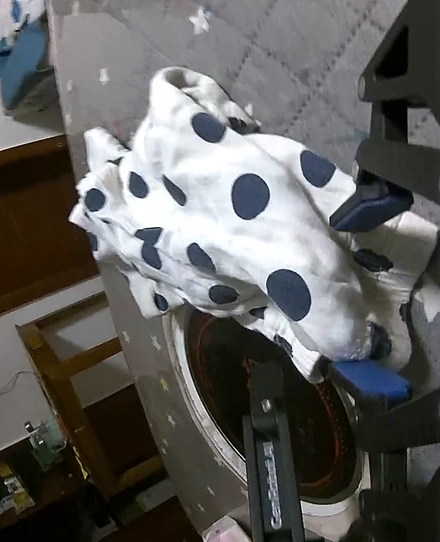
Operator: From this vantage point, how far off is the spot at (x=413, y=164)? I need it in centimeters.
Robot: 6.7
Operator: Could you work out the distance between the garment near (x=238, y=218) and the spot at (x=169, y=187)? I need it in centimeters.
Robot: 6.3
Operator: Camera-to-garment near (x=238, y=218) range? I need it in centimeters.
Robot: 16.8
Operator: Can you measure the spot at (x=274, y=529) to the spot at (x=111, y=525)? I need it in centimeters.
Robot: 409.6
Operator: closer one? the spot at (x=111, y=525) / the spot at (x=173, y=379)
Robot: spot at (x=173, y=379)
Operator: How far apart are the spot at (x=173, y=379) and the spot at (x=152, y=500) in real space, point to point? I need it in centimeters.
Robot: 360.7
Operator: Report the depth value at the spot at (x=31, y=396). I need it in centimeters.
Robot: 208.8
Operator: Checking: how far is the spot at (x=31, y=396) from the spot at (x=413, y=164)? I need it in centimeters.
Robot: 248.9
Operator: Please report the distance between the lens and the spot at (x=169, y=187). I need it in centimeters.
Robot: 21.4
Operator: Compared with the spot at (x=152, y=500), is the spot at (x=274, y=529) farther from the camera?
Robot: no
